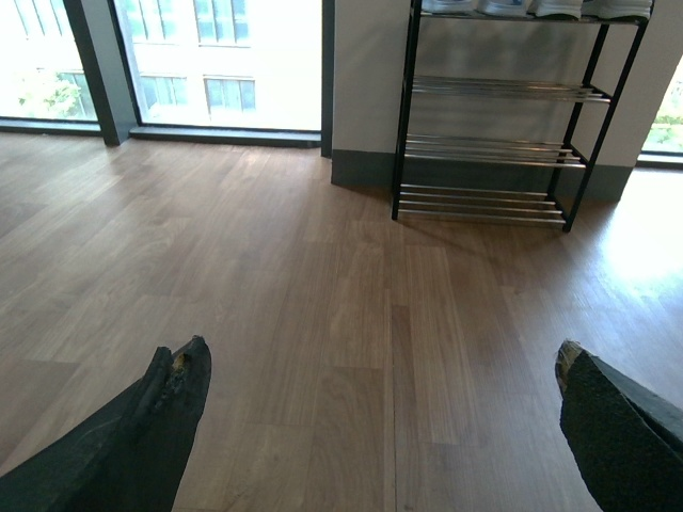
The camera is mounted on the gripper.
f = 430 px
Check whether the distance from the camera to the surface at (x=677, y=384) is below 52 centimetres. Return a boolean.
False
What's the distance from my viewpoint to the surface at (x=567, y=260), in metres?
Approximately 1.020 metres.
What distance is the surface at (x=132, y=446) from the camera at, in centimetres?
Approximately 6.8 centimetres.
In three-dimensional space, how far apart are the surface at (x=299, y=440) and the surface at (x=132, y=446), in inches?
Approximately 23.7 inches.
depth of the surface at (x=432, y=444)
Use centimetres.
Approximately 61.6 centimetres.
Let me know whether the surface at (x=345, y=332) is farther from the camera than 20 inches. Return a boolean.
True
